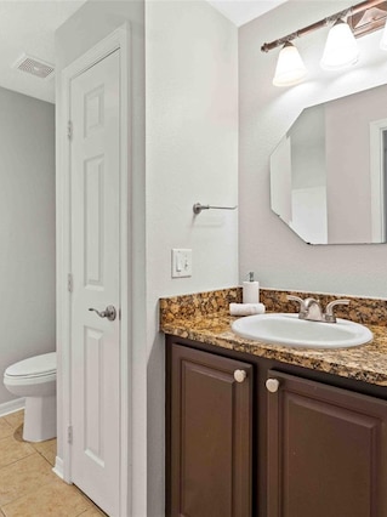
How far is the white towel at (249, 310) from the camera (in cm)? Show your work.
Edges: (229, 309), (265, 309)
True span ≈ 16.1 cm
Span in the image = 265 - 229 = 36 px
Focal length ≈ 350 px
Distance = focal length * true span / span in the image = 350 * 16.1 / 36 = 156.5 cm
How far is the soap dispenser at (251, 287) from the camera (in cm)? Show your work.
Edges: (250, 271), (251, 304)
True span ≈ 15.3 cm
Span in the image = sqrt((251 - 250)^2 + (304 - 271)^2) = 33 px
Distance = focal length * true span / span in the image = 350 * 15.3 / 33 = 162.3 cm
